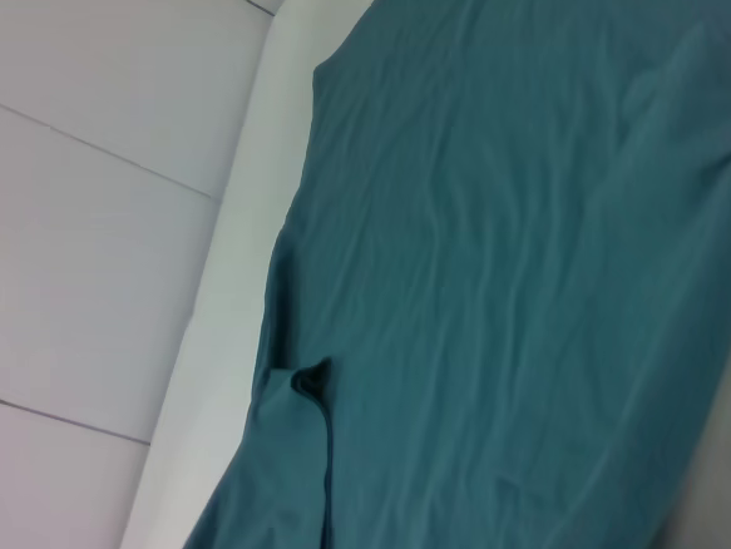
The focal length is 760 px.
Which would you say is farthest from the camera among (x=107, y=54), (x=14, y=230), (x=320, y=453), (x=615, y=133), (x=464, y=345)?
(x=107, y=54)

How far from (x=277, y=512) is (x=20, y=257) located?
0.636 metres

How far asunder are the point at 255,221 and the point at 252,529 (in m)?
0.454

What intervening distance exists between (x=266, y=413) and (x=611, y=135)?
14.24 inches

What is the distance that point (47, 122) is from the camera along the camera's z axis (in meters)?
1.084

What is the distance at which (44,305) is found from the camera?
3.279 feet

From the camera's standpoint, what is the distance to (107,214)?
3.556ft

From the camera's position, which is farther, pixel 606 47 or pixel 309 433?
pixel 309 433

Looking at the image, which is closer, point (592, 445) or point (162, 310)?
point (592, 445)

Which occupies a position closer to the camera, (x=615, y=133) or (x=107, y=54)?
(x=615, y=133)

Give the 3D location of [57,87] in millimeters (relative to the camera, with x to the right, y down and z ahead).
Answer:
(-442, -269, 1107)

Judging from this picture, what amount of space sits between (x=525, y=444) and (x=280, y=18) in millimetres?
1097

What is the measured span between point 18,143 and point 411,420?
842mm

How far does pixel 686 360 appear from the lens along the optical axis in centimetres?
26.9

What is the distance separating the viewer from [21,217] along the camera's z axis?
102.0 centimetres

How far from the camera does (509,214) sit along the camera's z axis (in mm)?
409

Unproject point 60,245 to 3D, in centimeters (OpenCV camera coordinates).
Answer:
(-40.9, -4.0, 103.6)

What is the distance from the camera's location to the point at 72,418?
97.3 centimetres

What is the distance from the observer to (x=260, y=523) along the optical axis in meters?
0.549

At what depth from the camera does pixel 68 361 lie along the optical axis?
3.254ft

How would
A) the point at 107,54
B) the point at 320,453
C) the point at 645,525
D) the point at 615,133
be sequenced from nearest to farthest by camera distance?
the point at 645,525 < the point at 615,133 < the point at 320,453 < the point at 107,54

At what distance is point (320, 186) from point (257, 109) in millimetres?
487

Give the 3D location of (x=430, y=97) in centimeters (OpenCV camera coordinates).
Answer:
(4.9, -13.4, 57.1)
